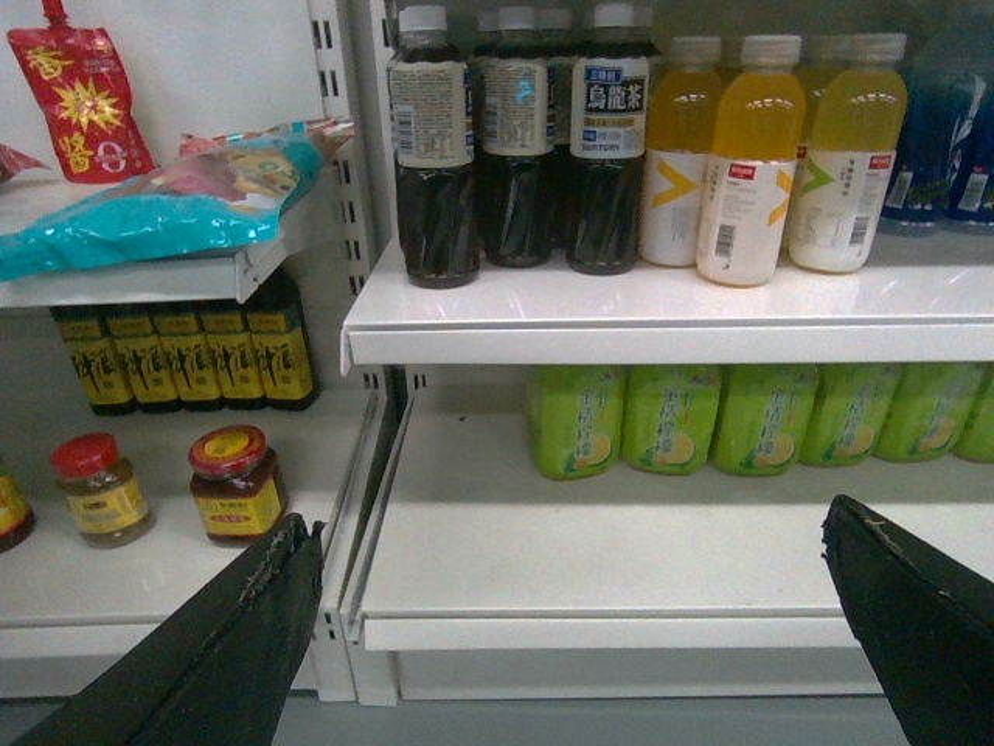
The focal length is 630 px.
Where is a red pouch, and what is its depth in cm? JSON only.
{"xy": [79, 92], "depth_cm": 66.4}
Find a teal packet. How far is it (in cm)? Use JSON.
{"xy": [154, 202], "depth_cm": 43.5}
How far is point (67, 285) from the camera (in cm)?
44.5
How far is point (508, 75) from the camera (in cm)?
50.5
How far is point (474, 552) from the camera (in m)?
0.64
